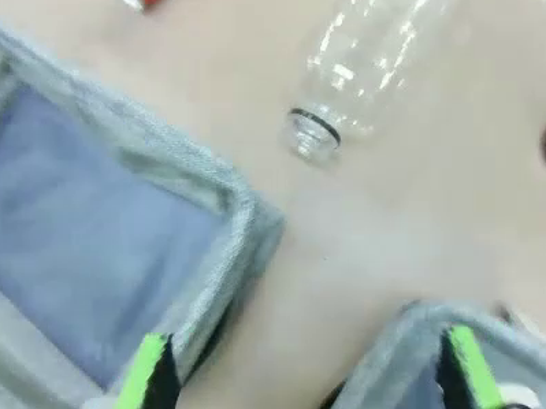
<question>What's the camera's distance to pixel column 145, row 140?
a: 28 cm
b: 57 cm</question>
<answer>a</answer>
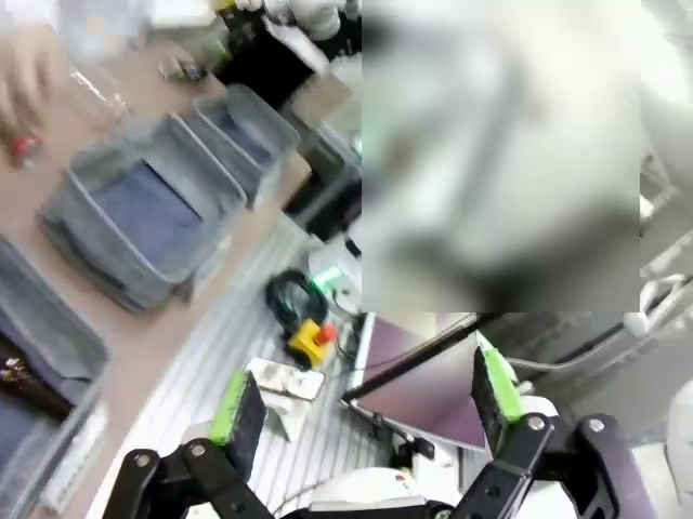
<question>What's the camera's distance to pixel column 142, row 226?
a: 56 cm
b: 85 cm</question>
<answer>a</answer>
